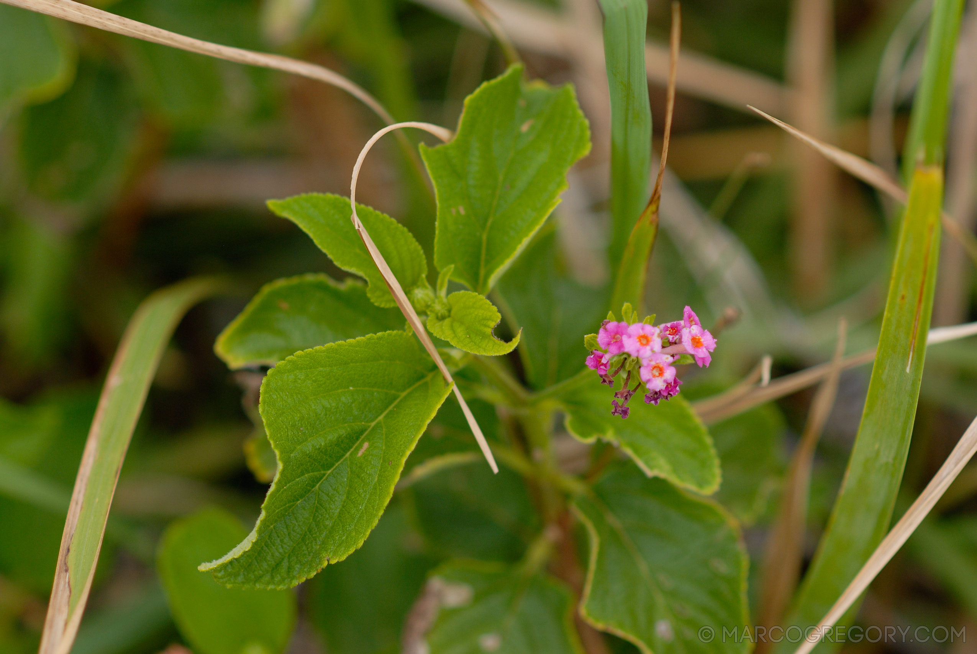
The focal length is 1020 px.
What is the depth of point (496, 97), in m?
0.206
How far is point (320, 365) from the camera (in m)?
0.180
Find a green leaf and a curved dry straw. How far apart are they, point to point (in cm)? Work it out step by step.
Green leaf: pixel (333, 453), depth ≈ 18.2 cm
Curved dry straw: pixel (397, 284), depth ≈ 18.9 cm
Gap in the image plane ≈ 3.2 cm
Depth gap = 18.9 − 18.2 = 0.7 cm
Straight-line distance = √(gap in the image plane² + depth gap²) = √(3.2² + 0.7²) = 3.3 cm
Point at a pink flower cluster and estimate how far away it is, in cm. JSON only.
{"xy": [648, 356], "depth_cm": 17.5}
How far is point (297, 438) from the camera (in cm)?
17.8
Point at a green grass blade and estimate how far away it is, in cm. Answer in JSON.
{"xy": [881, 410], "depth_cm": 20.9}
